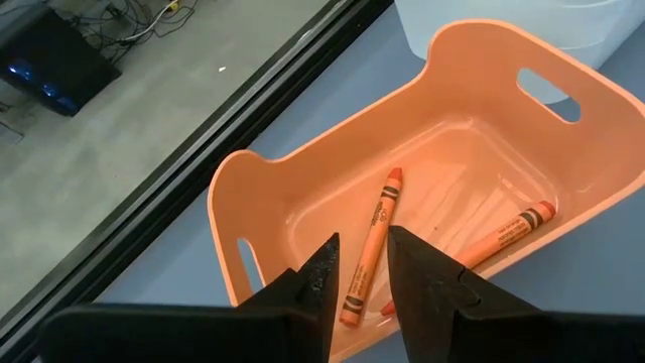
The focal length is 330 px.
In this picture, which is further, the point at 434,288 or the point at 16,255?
the point at 16,255

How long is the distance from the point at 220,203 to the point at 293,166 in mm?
47

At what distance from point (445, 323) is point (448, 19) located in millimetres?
167

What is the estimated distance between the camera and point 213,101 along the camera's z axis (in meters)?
1.694

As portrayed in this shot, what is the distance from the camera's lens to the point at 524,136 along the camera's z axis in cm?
16.1

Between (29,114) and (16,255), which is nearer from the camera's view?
(16,255)

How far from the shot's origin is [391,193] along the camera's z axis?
179 mm

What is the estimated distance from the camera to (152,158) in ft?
5.348

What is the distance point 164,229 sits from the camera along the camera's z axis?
0.231 metres

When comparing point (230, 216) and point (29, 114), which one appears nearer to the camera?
point (230, 216)

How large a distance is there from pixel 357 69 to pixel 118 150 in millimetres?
1899

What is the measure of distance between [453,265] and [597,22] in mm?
127

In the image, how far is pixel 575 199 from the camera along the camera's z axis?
0.470ft

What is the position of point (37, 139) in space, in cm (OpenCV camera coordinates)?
(-187.3, -29.2, 210.3)

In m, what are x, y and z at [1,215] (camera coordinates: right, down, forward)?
(-1.822, 0.173, 1.821)

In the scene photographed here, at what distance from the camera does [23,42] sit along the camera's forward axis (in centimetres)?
181.6

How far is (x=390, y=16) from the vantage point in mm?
261

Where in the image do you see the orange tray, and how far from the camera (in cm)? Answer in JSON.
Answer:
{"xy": [303, 182], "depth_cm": 18.7}
